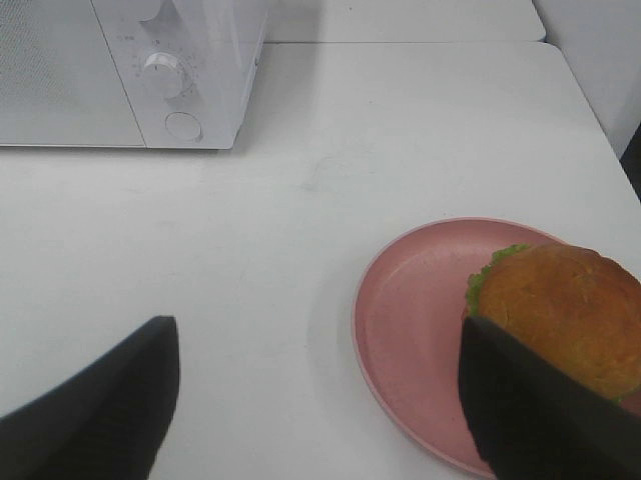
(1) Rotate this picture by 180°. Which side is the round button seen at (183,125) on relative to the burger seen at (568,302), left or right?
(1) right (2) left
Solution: 1
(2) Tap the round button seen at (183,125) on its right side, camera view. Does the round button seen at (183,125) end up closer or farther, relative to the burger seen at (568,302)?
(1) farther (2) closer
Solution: 1
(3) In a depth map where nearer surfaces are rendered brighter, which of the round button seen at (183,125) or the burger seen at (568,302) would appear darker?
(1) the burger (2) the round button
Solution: 2
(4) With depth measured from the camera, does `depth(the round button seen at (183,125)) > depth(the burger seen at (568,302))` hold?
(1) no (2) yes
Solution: 2
